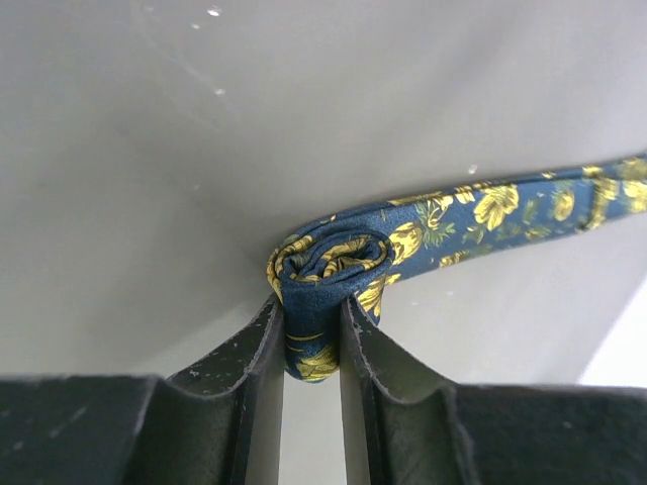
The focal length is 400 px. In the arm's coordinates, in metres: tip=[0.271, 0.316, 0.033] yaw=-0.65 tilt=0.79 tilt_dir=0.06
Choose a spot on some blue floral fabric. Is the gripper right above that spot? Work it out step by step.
Blue floral fabric: pixel (354, 252)
Where the gripper would land: (285, 280)
Offset right in the image ≈ 0.017 m
Offset up in the image ≈ 0.016 m
Image right, in the arm's axes = (cos(yaw), sin(yaw)) = (cos(-0.65), sin(-0.65)) = (0.796, -0.605)
Image up, in the arm's axes = (-sin(yaw), cos(yaw)) = (0.605, 0.796)
Move = offset right * image right + offset up * image up = 0.017 * (0.796, -0.605) + 0.016 * (0.605, 0.796) = (0.023, 0.002) m
Goal = tip + move = (0.271, 0.316) + (0.023, 0.002) = (0.294, 0.318) m
Length of the move = sqrt(0.023^2 + 0.002^2) = 0.023 m
Lined up (within 0.02 m)? 0.023 >= 0.02, so no
